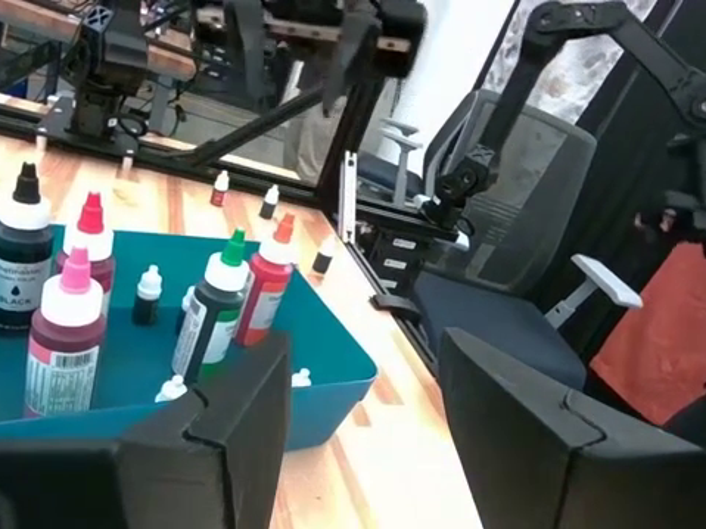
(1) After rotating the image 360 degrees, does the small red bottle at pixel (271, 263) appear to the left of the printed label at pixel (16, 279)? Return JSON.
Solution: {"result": "no"}
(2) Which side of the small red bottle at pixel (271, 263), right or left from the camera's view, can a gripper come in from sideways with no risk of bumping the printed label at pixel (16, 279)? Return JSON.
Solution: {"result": "right"}
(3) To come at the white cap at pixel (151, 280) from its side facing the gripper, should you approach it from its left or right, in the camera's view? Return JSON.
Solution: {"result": "right"}
